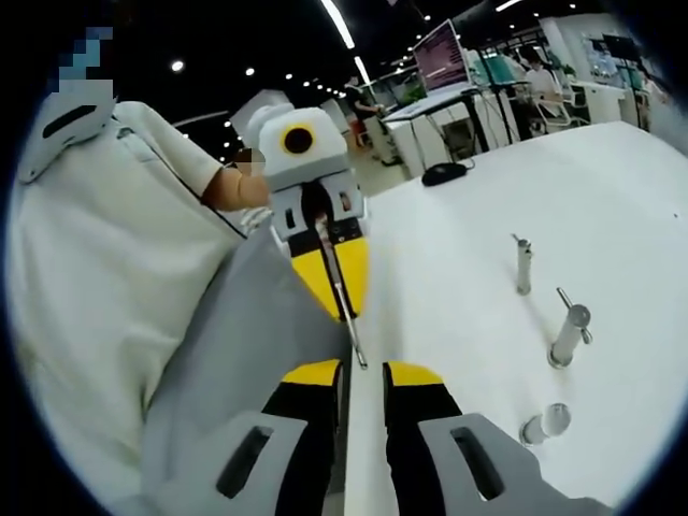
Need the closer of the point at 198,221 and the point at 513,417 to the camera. point at 513,417
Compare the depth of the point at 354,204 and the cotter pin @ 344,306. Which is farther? point at 354,204
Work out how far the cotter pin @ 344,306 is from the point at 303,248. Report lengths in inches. 2.0
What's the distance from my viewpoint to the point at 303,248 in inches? 5.8
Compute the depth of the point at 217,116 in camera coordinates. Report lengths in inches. 129.6
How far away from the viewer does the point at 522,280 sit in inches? 7.1
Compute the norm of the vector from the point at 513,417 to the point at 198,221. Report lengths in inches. 15.0
